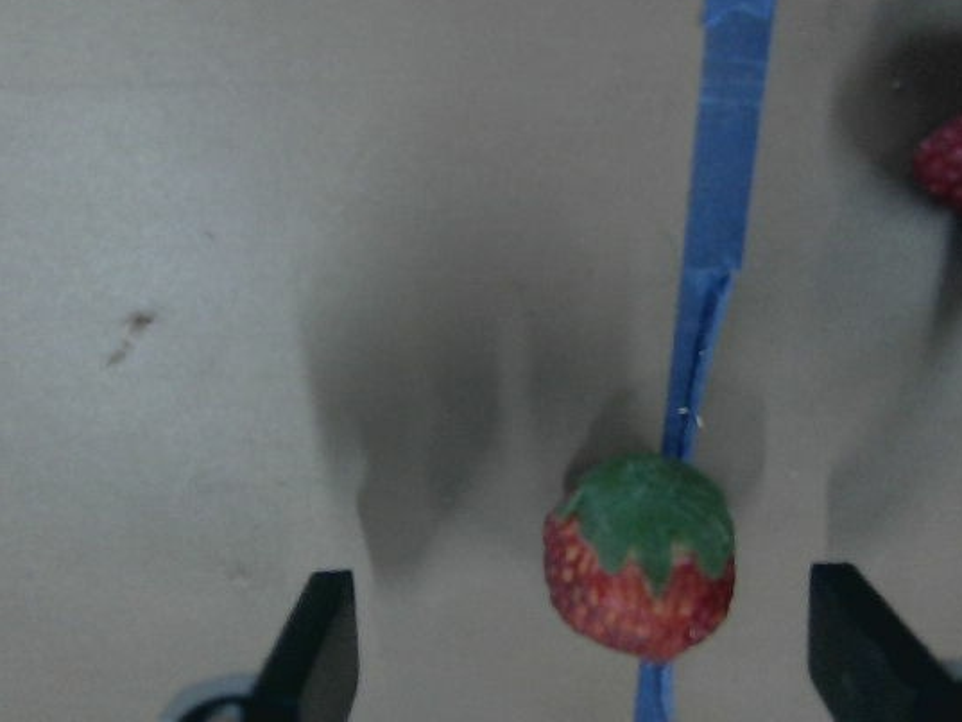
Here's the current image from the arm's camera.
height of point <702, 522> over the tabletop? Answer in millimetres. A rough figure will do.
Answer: Around 21 millimeters.
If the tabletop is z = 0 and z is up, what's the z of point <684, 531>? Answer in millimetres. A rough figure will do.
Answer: Around 23 millimeters.
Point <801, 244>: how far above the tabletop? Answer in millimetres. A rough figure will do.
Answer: Around 0 millimeters.
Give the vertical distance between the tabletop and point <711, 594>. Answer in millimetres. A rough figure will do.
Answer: Around 27 millimeters.
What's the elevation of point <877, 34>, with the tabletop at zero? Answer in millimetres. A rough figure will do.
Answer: Around 0 millimeters.
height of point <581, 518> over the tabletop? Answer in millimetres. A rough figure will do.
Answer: Around 17 millimeters.
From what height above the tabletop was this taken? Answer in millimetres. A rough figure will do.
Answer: Around 125 millimeters.
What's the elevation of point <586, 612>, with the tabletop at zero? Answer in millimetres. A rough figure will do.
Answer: Around 25 millimeters.
